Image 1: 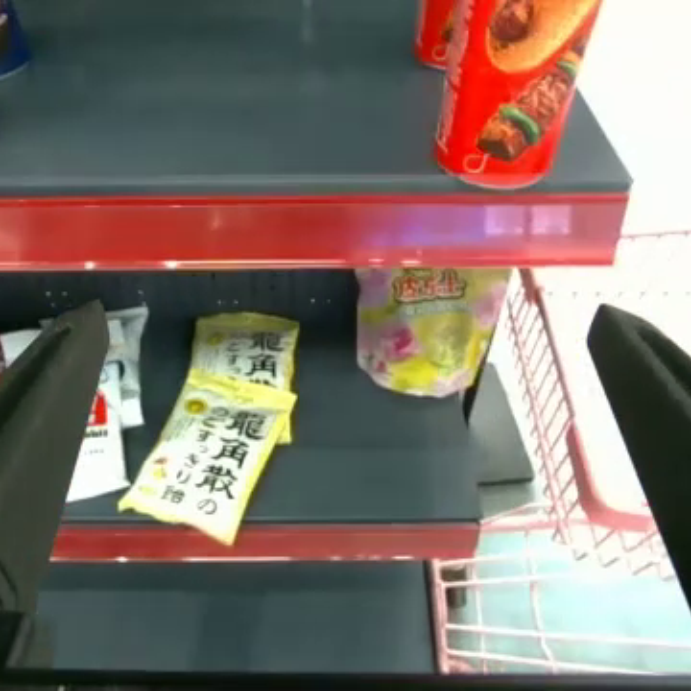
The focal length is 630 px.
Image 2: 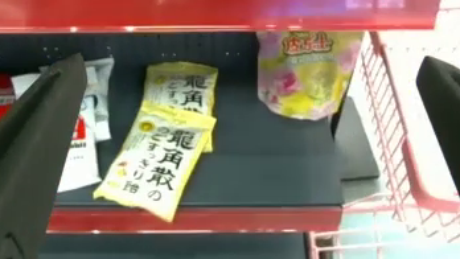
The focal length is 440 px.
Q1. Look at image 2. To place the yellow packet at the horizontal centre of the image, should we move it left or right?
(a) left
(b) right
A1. b

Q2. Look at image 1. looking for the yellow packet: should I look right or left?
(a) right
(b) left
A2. b

